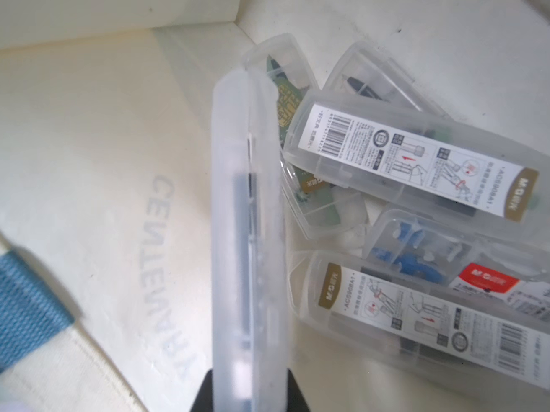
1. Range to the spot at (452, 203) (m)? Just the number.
0.157
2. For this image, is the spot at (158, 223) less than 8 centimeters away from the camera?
no
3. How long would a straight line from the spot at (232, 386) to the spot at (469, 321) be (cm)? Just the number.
17.0
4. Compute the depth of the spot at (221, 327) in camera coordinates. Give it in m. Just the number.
0.070
